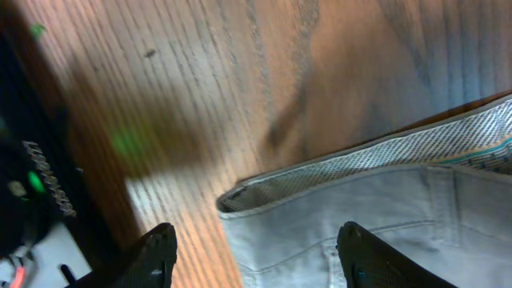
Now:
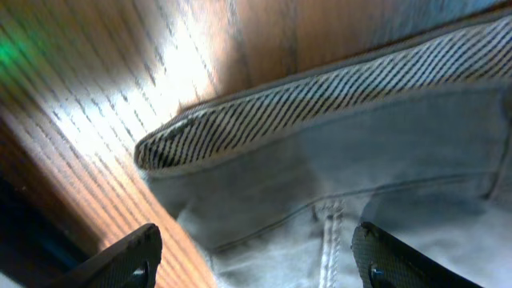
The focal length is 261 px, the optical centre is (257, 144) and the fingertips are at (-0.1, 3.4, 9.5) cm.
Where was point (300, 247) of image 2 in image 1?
[313, 278]
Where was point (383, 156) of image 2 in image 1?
[361, 210]
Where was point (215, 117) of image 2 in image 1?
[260, 185]
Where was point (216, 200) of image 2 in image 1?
[260, 236]
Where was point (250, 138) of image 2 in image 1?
[280, 197]
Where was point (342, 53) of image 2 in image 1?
[332, 149]
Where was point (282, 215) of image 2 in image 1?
[301, 249]
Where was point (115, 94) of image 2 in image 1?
[199, 170]
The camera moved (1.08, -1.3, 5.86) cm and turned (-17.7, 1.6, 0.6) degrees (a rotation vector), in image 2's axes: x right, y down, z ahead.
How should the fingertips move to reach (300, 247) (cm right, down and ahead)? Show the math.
In image 1: (313, 278)
Lens distortion: small
Corrected for the turn = (313, 278) rotated by (17.7, -1.6, -0.6) degrees = (301, 187)
Parallax in y = 187 - 247 = -60 px
Pixels from centre = 187 - 144 = 43 px
Depth = (focal length × move down - pixels from centre × move ahead) / parallax = (261 × (-1.3) - 43 × 5.86) / (-60) = (-339.3 - 251.98) / (-60) = -591.28 / (-60) = 9.9 cm
Right of the camera = (x - centre x) × depth / focal length = (300 - 257) × 9.9 / 261 = 1.6 cm
Down from the camera = (y - centre y) × depth / focal length = (247 - 144) × 9.9 / 261 = 3.9 cm
Offset = (right, down, depth) - fingertips = (1.6, 3.9, 9.9) - (-0.1, 3.4, 9.5) = (1.7, 0.5, 0.4) cm
Between the fingers? yes
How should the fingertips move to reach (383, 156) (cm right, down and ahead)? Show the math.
In image 1: (361, 210)
Lens distortion: small
Corrected for the turn = (361, 210) rotated by (17.7, -1.6, -0.6) degrees = (350, 127)
Parallax in x = 350 - 383 = -33 px
Pixels from centre = 350 - 257 = 93 px
Depth = (focal length × move right - pixels from centre × move ahead) / parallax = (261 × 1.08 - 93 × 5.86) / (-33) = (281.88 - 544.98) / (-33) = -263.1 / (-33) = 8.0 cm
Right of the camera = (x - centre x) × depth / focal length = (383 - 257) × 8.0 / 261 = 3.9 cm
Down from the camera = (y - centre y) × depth / focal length = (156 - 144) × 8.0 / 261 = 0.4 cm
Offset = (right, down, depth) - fingertips = (3.9, 0.4, 8.0) - (-0.1, 3.4, 9.5) = (4.0, -3.0, -1.5) cm
Between the fingers? no
